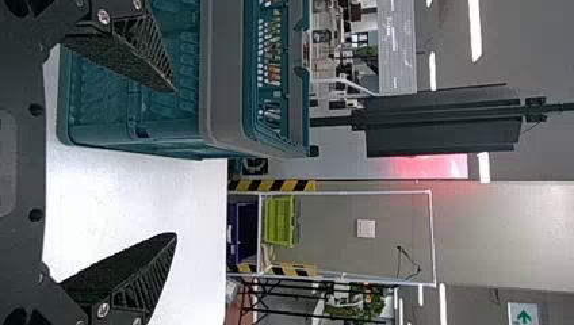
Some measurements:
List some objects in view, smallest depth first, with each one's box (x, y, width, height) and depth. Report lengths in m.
green plastic bin: [57, 0, 253, 160], 0.291 m
teal plastic crate: [58, 0, 251, 158], 0.338 m
green plastic bin: [264, 196, 31, 52], 1.963 m

